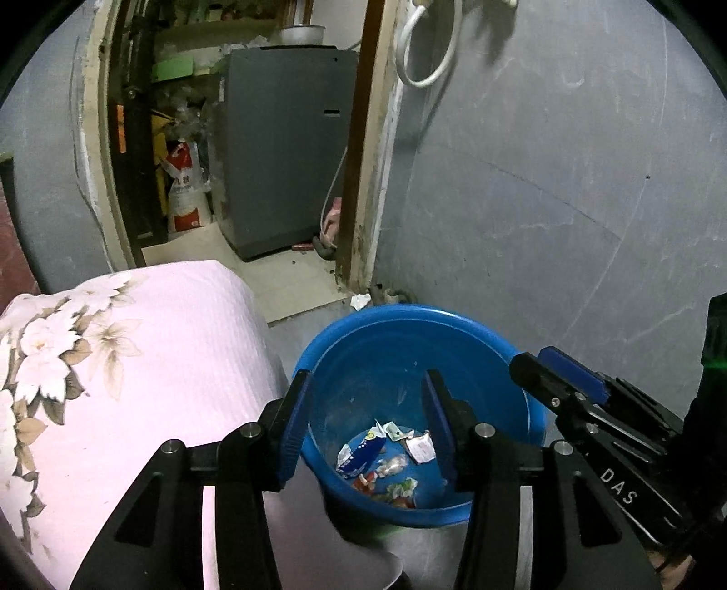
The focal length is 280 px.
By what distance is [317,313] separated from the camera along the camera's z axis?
3.065 ft

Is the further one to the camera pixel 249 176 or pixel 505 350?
pixel 249 176

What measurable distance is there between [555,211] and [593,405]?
0.53 m

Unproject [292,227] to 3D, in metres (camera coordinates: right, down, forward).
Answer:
(-0.306, -0.332, 1.117)

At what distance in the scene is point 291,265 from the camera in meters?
1.12

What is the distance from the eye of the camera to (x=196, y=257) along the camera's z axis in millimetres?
1099

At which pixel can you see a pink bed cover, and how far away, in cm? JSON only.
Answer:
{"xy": [136, 363], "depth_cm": 13.4}

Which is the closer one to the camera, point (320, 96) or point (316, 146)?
point (320, 96)

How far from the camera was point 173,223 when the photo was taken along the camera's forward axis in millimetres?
1195

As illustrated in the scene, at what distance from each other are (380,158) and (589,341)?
70.6cm

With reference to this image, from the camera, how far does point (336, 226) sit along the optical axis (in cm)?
110.6

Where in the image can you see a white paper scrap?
(361, 300)

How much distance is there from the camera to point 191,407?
0.422 feet

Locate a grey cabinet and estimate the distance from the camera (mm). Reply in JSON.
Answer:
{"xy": [277, 159], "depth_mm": 879}

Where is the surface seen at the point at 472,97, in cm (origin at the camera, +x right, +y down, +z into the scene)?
(26.4, -51.1, 50.5)

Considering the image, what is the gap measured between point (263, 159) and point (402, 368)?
0.86 meters

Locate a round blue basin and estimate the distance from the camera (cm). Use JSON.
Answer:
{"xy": [409, 318], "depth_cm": 36.3}

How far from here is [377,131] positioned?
65.4cm

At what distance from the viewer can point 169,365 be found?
14.3 cm

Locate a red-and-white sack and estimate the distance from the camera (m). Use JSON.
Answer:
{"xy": [184, 191], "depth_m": 1.133}

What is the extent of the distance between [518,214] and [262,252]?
0.98 meters

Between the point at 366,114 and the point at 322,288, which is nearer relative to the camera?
the point at 366,114
